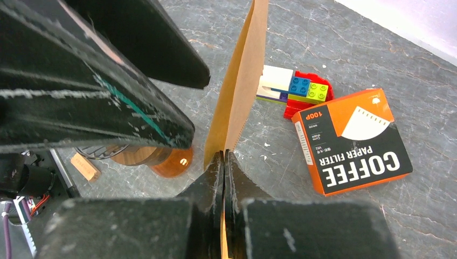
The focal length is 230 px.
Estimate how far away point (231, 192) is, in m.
0.084
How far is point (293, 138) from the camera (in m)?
0.438
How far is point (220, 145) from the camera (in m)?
0.144
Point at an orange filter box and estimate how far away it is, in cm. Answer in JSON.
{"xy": [354, 150], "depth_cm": 34.7}
